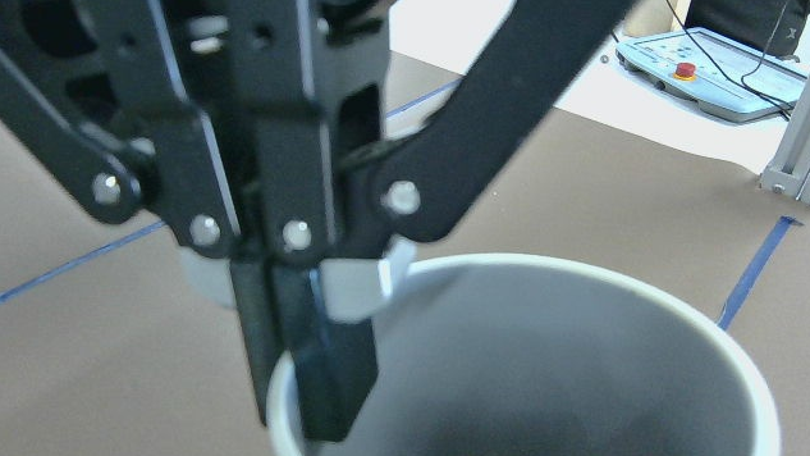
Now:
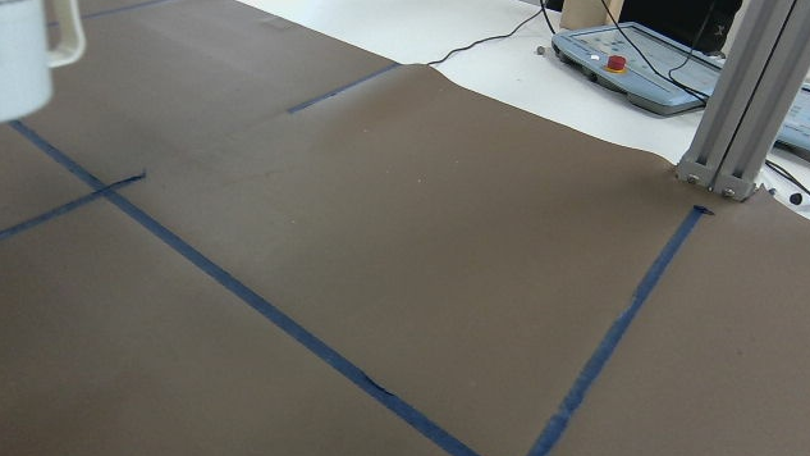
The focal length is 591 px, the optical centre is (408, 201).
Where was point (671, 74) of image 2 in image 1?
[743, 80]
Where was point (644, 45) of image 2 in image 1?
[713, 51]
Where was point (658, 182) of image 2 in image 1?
[741, 192]
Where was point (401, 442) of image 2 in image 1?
hidden
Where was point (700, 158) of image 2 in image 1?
[786, 167]
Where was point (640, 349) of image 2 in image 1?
hidden
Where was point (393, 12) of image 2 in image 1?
[454, 25]
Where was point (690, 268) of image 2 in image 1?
[781, 280]
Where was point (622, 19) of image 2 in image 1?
[688, 25]
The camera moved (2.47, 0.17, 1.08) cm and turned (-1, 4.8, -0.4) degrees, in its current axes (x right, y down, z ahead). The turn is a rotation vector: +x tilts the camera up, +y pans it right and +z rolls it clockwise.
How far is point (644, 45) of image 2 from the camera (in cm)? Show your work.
In image 1: (713, 51)
Lens distortion: small
With the camera's turn undone = (713, 51) rotated by (1, -4.8, 0.4) degrees = (655, 48)
Parallax in x = 655 - 644 = 11 px
Pixels from centre = 655 - 408 = 247 px
Depth = (focal length * move right - pixels from centre * move ahead) / parallax = (591 * 2.47 - 247 * 1.08) / 11 = (1459.77 - 266.76) / 11 = 1193.01 / 11 = 108.5 cm
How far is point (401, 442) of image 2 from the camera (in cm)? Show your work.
In image 1: hidden, so can't triangulate
Depth by eye: about 33.3 cm
